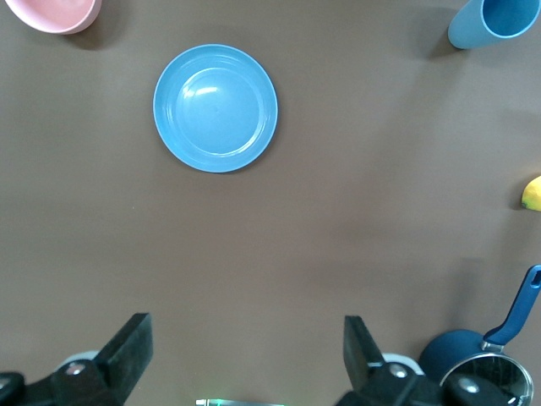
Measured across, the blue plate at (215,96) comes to 0.202 meters.
